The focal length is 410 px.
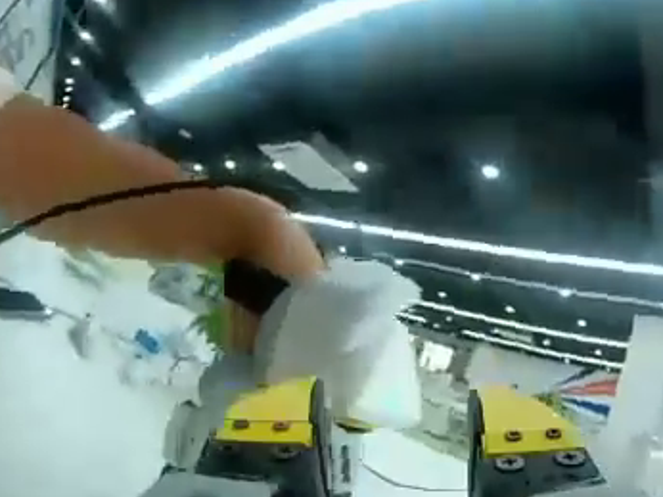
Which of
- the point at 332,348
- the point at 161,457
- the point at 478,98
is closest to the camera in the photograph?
the point at 332,348

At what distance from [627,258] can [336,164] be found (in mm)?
3234

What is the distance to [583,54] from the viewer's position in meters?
1.836

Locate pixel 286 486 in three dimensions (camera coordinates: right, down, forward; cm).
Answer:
(-1.1, 4.6, 7.0)

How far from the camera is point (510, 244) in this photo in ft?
13.834

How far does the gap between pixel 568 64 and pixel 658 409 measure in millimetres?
4216

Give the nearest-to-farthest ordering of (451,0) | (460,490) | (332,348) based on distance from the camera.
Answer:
1. (332,348)
2. (460,490)
3. (451,0)

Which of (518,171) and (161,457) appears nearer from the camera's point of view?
(161,457)

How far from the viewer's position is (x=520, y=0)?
1771 mm

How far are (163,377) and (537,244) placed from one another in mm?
4127

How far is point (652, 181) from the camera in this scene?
2326 millimetres

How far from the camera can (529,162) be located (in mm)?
2932

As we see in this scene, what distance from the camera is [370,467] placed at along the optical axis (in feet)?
2.437

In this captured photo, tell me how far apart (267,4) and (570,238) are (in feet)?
11.616

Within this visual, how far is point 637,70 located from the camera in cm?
168.3

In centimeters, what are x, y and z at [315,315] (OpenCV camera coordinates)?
(-0.8, 3.2, 19.5)

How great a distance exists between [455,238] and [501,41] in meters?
2.833

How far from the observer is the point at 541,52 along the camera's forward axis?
6.566 feet

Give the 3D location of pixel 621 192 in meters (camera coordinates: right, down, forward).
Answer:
(2.294, -0.396, 2.617)

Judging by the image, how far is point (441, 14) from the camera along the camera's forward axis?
2141 mm

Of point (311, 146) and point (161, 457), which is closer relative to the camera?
point (161, 457)

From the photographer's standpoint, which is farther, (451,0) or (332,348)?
(451,0)

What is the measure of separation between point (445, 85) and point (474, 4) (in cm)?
77.1
